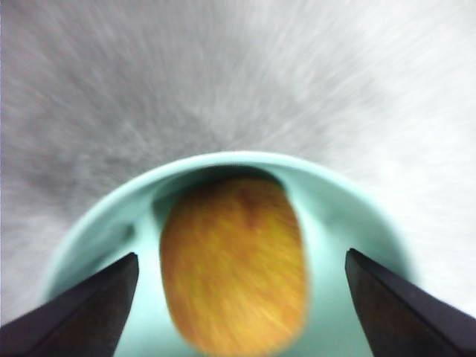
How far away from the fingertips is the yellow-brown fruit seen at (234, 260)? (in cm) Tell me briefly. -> The yellow-brown fruit seen at (234, 260) is 1.0 centimetres away.
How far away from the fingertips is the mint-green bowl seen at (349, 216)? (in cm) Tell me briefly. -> The mint-green bowl seen at (349, 216) is 5.9 centimetres away.
